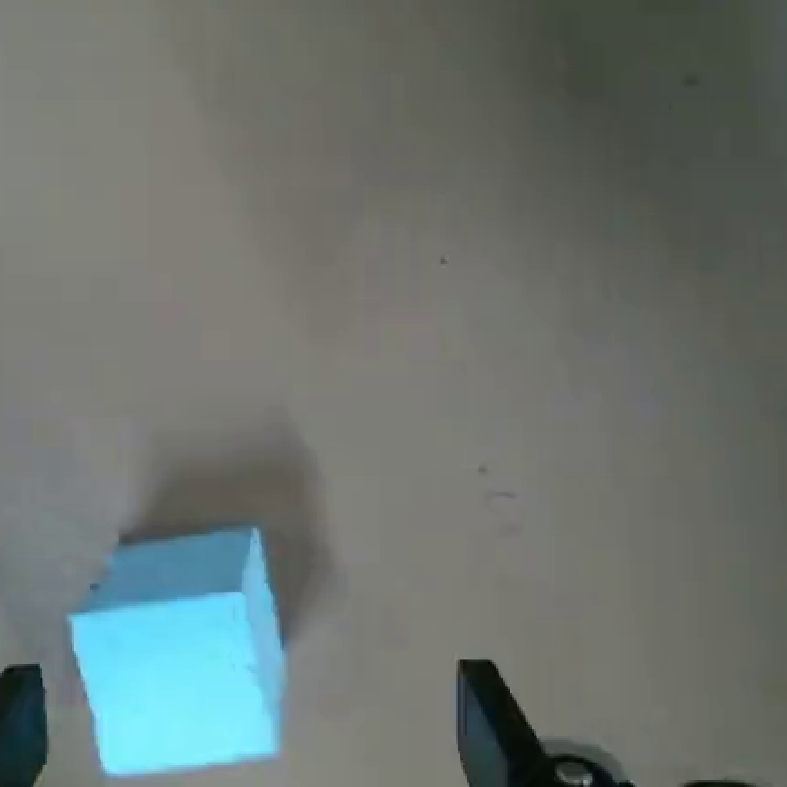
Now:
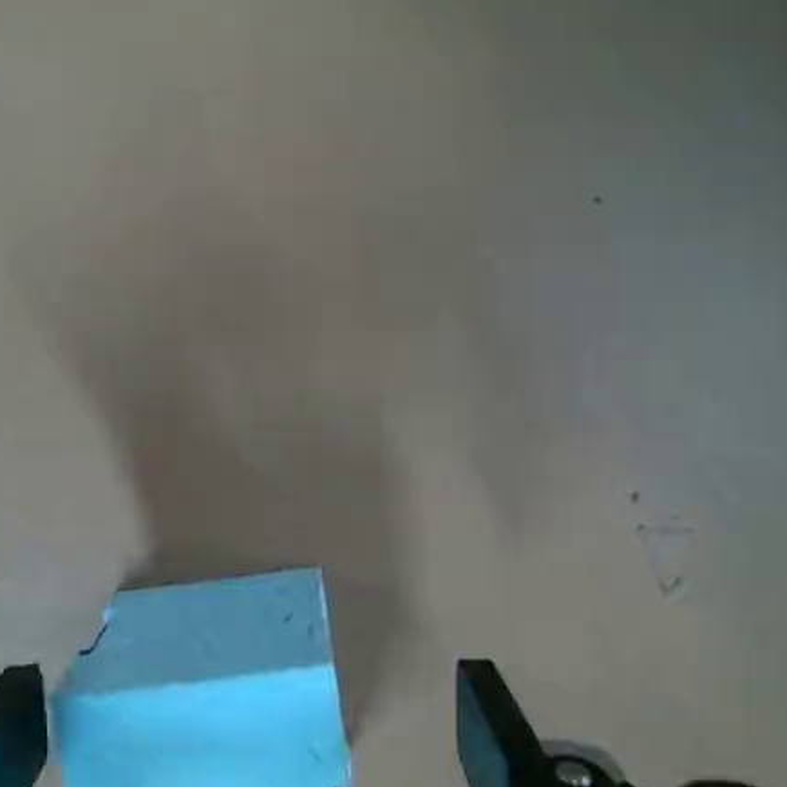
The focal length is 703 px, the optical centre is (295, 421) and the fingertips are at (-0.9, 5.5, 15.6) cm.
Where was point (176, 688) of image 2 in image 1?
[148, 607]
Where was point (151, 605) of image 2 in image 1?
[138, 551]
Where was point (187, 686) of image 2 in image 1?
[153, 607]
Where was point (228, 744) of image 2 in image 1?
[180, 645]
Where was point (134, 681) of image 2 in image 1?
[124, 603]
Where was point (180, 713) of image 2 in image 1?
[150, 624]
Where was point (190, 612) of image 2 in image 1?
[164, 557]
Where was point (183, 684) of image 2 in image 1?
[151, 605]
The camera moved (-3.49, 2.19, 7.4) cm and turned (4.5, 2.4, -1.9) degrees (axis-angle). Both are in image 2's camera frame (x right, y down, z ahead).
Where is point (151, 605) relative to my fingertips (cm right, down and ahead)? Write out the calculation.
In image 1: (138, 551)
Lens distortion: small
Corrected for the turn = (138, 551) rotated by (-4.5, -2.4, 1.9) degrees = (98, 605)
Disparity in x = 98 - 151 = -53 px
Pixels from centre = 98 - 295 = -197 px
Depth = (focal length · move right - pixels from centre · move ahead) / disparity = (703 · (-3.49) - (-197) · 7.4) / (-53) = (-2453.47 - (-1457.8)) / (-53) = -995.67 / (-53) = 18.8 cm
Right of the camera = (x - centre x) · depth / focal length = (151 - 295) · 18.8 / 703 = -3.9 cm
Down from the camera = (y - centre y) · depth / focal length = (605 - 421) · 18.8 / 703 = 4.9 cm
Offset = (right, down, depth) - fingertips = (-3.9, 4.9, 18.8) - (-0.9, 5.5, 15.6) = (-3.0, -0.6, 3.2) cm
Is that point where the fingertips would close? no
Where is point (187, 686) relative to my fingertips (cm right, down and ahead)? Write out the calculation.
In image 1: (153, 607)
Lens distortion: small
Corrected for the turn = (153, 607) rotated by (-4.5, -2.4, 1.9) degrees = (111, 664)
Disparity in x = 111 - 187 = -76 px
Pixels from centre = 111 - 295 = -184 px
Depth = (focal length · move right - pixels from centre · move ahead) / disparity = (703 · (-3.49) - (-184) · 7.4) / (-76) = (-2453.47 - (-1361.6)) / (-76) = -1091.87 / (-76) = 14.4 cm
Right of the camera = (x - centre x) · depth / focal length = (187 - 295) · 14.4 / 703 = -2.2 cm
Down from the camera = (y - centre y) · depth / focal length = (686 - 421) · 14.4 / 703 = 5.4 cm
Offset = (right, down, depth) - fingertips = (-2.2, 5.4, 14.4) - (-0.9, 5.5, 15.6) = (-1.3, -0.1, -1.2) cm
Is that point where the fingertips would close? yes
